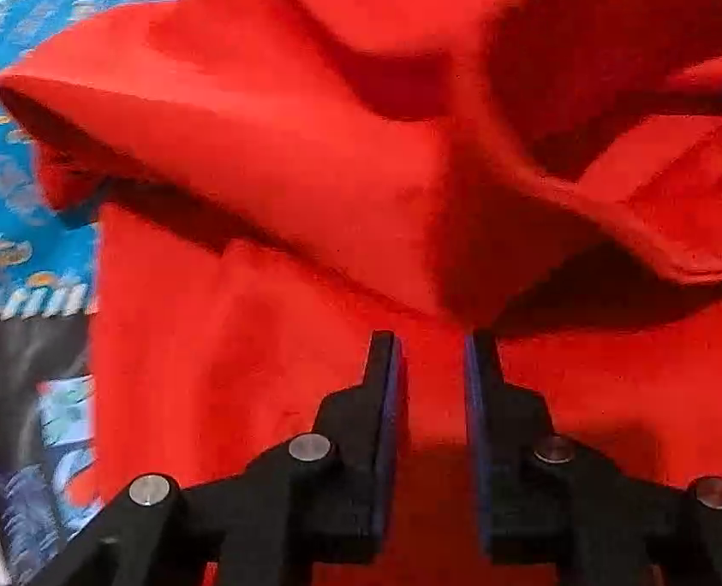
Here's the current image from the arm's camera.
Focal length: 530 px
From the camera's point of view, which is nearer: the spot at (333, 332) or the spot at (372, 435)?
the spot at (372, 435)
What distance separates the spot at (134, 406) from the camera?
173 millimetres
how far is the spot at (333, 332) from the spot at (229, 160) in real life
63 millimetres
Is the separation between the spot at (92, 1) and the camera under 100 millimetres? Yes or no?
no
